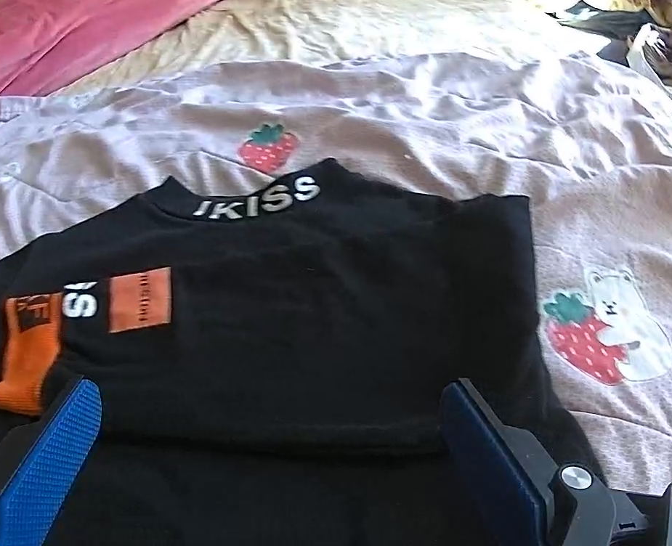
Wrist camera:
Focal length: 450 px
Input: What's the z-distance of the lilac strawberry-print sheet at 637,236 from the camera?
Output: 11.3 inches.
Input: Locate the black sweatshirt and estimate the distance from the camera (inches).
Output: 274,336, 9.6 inches
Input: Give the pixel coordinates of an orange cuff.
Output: 27,358
